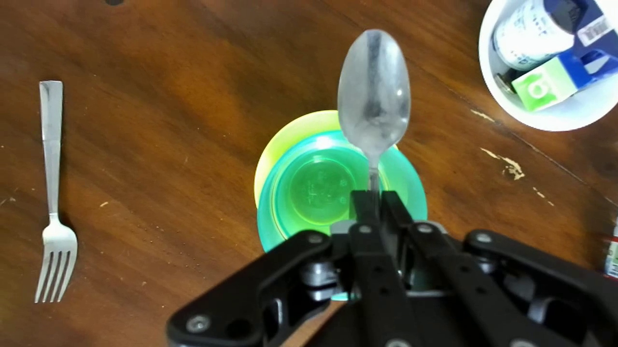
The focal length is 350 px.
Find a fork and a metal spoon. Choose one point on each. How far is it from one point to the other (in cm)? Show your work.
Fork: pixel (59, 235), depth ≈ 30.7 cm
Metal spoon: pixel (374, 99), depth ≈ 17.1 cm
Offset in the image plane ≈ 26.4 cm
Depth offset = 30.7 − 17.1 = 13.6 cm
Distance = √(offset in the image plane² + depth offset²) = √(26.4² + 13.6²) = 29.7 cm
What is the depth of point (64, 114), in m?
0.305
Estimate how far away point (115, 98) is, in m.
0.307
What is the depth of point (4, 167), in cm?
30.4
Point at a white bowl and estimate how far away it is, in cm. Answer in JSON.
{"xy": [567, 116], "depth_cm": 29.9}
